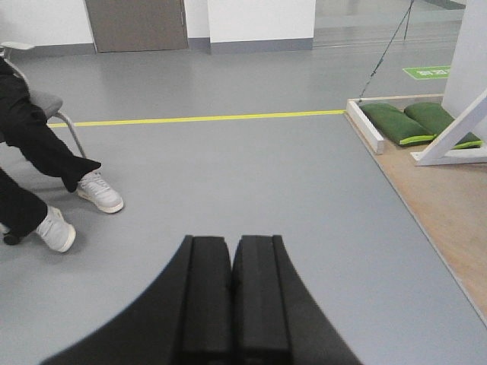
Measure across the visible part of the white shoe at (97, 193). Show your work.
Real span: about 20.6 cm
Edges: (83, 178), (115, 212)
Apparent span = sqrt((115 - 83)^2 + (212 - 178)^2) = 47 px
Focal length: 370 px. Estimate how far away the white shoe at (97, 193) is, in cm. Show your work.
Distance from the camera = focal length * real span / apparent span = 370 * 20.6 / 47 = 162.2 cm
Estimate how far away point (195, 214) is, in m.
1.546
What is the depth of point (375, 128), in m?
2.066
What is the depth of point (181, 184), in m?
1.739
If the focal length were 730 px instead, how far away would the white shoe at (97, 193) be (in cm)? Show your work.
Distance from the camera = focal length * real span / apparent span = 730 * 20.6 / 47 = 320.0 cm
